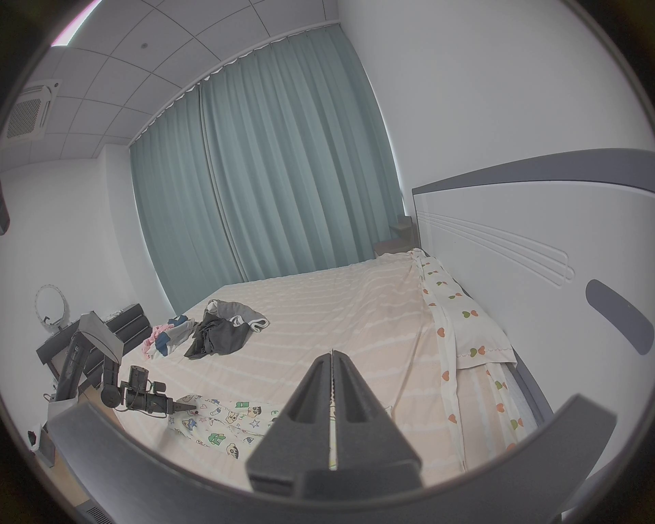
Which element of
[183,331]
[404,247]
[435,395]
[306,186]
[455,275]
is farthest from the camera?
[306,186]

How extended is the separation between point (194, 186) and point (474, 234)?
2356 mm

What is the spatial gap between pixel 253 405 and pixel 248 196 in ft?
5.472

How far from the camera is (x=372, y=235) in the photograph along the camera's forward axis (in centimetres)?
164.1

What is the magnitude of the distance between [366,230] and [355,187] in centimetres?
41.3

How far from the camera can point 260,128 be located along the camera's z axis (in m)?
1.367

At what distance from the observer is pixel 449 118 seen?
394mm

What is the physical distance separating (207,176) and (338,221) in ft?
4.824

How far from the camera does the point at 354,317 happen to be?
2.124 ft

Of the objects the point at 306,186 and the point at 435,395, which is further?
the point at 306,186

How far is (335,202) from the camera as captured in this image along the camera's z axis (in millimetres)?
1525

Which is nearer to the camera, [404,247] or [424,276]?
[424,276]

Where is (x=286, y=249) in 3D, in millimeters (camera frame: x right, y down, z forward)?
(-399, -125, 1695)

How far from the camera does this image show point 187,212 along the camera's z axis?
65.97 inches

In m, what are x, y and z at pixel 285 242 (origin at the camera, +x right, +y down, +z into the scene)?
(-0.402, -0.190, 1.674)

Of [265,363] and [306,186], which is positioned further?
[306,186]

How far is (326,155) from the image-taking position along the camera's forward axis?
1.403 m

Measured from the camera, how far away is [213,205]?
162.4 centimetres

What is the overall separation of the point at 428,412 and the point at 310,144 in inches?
70.59

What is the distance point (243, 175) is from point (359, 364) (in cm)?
180.1

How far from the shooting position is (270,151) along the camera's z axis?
1.430 metres

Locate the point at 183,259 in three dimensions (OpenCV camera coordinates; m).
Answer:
(-1.845, -0.034, 1.871)

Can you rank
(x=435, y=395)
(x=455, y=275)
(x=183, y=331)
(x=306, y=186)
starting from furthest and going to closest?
(x=306, y=186)
(x=183, y=331)
(x=455, y=275)
(x=435, y=395)
